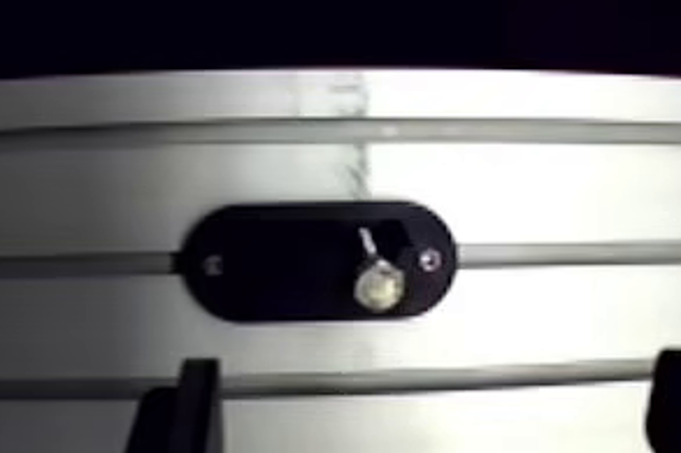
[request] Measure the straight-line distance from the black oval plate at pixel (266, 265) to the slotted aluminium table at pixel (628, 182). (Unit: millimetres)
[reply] 154 mm.
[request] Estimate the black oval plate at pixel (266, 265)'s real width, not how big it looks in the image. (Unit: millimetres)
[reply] 45 mm.
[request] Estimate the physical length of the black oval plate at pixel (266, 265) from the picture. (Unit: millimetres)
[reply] 109 mm.
